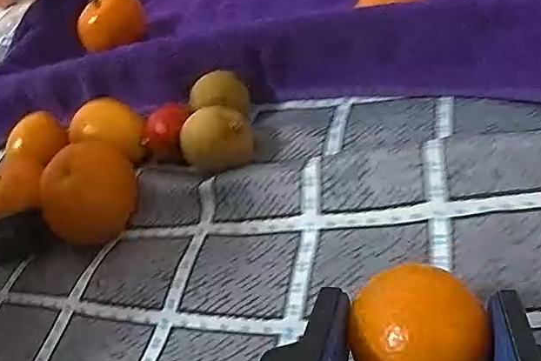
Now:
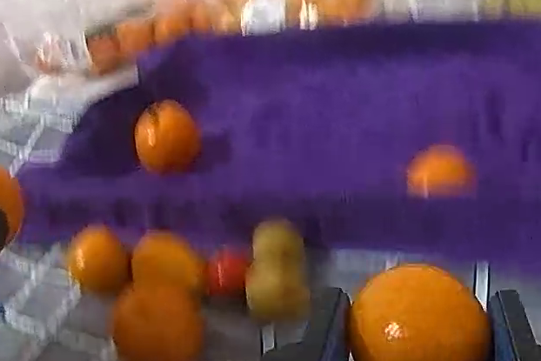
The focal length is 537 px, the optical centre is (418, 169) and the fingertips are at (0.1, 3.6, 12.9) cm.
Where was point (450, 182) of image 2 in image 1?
[402, 2]
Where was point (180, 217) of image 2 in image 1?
[117, 83]
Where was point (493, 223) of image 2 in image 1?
[451, 41]
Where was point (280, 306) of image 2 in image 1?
[219, 149]
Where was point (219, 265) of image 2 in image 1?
[157, 119]
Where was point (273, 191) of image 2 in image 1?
[211, 35]
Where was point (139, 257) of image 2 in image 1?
[76, 127]
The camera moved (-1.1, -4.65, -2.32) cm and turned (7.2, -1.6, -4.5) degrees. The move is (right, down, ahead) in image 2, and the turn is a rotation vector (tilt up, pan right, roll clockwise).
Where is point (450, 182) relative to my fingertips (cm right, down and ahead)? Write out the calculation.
Match in image 1: (402, 2)
Lens distortion: small
Without the rotation = (402, 2) rotated by (-7.2, 1.6, 4.5) degrees = (427, 73)
Disparity in y = 73 - 182 = -109 px
Pixels from centre = 73 - 169 = -96 px
Depth = (focal length · move down - pixels from centre · move ahead) / disparity = (537 · (-4.65) - (-96) · (-2.32)) / (-109) = (-2497.05 - 222.72) / (-109) = -2719.77 / (-109) = 25.0 cm
Right of the camera = (x - centre x) · depth / focal length = (450 - 418) · 25.0 / 537 = 1.5 cm
Down from the camera = (y - centre y) · depth / focal length = (182 - 169) · 25.0 / 537 = 0.6 cm
Offset = (right, down, depth) - fingertips = (1.5, 0.6, 25.0) - (0.1, 3.6, 12.9) = (1.4, -3.0, 12.1) cm
Between the fingers? no
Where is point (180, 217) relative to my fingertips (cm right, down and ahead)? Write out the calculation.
Match in image 1: (117, 83)
Lens distortion: too large to triangulate
Estimated depth ≈ 25.5 cm
Right of the camera ≈ -12.2 cm
Down from the camera ≈ 2.5 cm
Offset = (right, down, depth) - fingertips = (-12.2, 2.5, 25.5) - (0.1, 3.6, 12.9) = (-12.3, -1.1, 12.6) cm
Between the fingers? no
